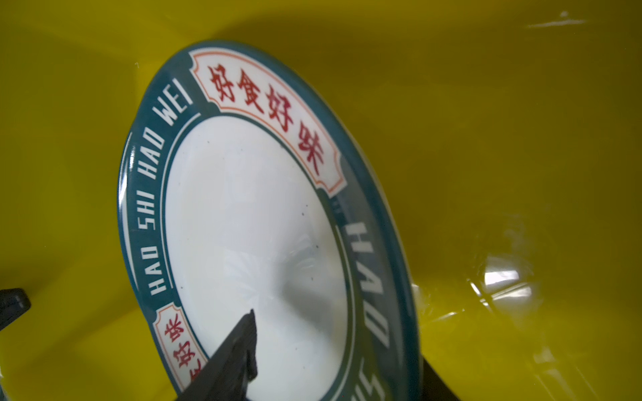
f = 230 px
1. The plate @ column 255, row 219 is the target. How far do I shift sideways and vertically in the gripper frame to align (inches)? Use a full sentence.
The in-plane displacement from the gripper axis to the plate @ column 255, row 219 amounts to 1.1 inches to the left and 1.1 inches up.
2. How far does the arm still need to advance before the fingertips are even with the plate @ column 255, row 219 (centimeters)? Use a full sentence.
For the fingertips to be even with the plate @ column 255, row 219, the arm must advance 3.5 centimeters.
